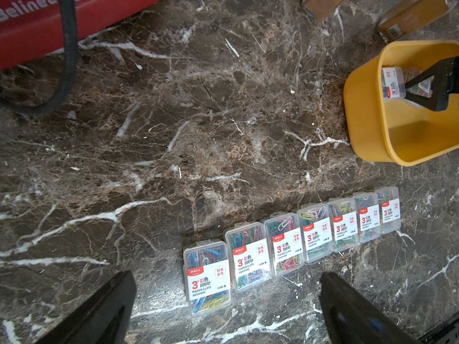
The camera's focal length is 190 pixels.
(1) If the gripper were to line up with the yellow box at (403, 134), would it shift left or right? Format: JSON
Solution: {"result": "right"}
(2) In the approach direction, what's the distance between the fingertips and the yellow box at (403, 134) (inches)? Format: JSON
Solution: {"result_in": 11.6}
